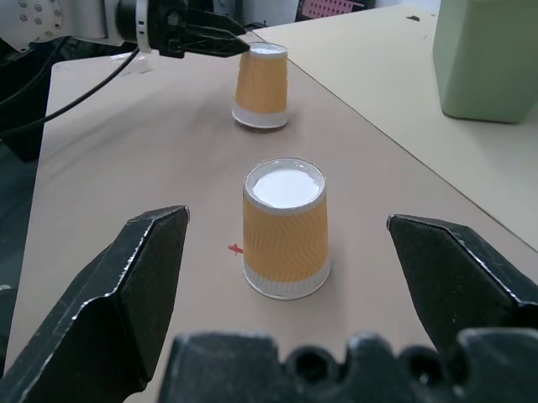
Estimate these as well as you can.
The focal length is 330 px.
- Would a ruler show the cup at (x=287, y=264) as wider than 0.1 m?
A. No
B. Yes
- A
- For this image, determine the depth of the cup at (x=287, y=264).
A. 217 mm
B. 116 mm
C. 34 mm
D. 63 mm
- A
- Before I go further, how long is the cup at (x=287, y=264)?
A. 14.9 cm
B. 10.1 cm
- B
